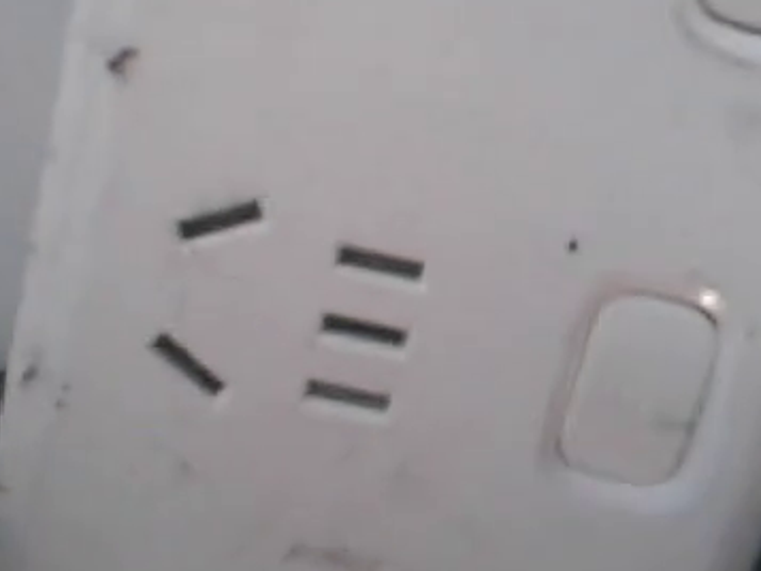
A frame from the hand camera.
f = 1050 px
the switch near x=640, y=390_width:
0.4 inches
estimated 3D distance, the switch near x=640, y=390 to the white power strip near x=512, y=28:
1.2 inches
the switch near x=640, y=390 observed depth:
3.2 inches
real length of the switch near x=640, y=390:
0.6 inches
